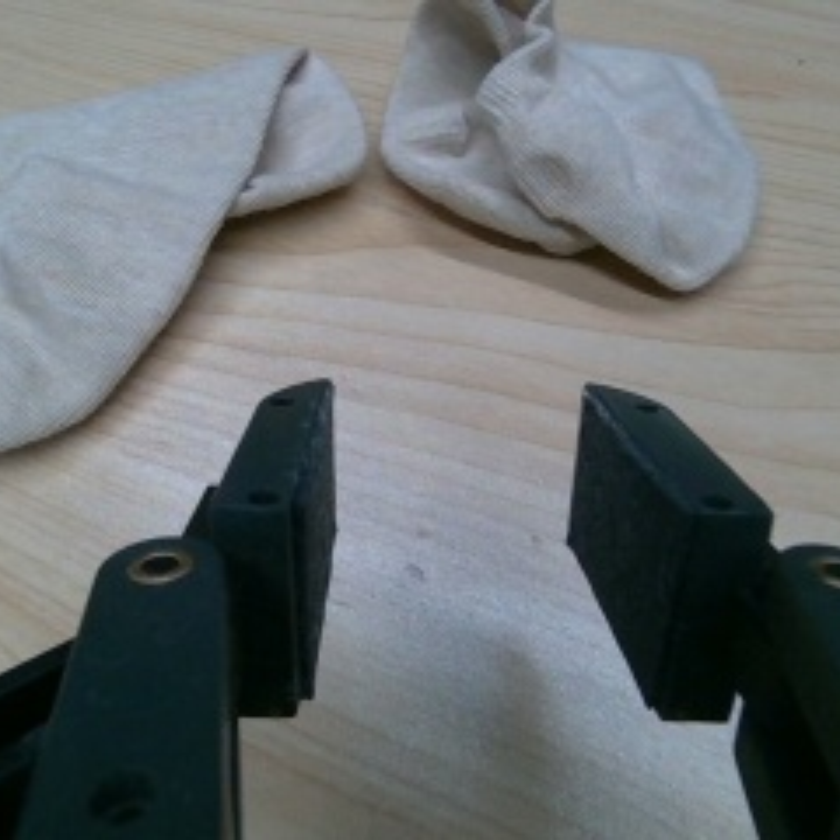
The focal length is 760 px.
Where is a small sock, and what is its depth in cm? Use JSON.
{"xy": [561, 138], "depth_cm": 16.3}
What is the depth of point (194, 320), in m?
0.17
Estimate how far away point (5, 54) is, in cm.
23.2
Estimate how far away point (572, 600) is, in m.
0.13
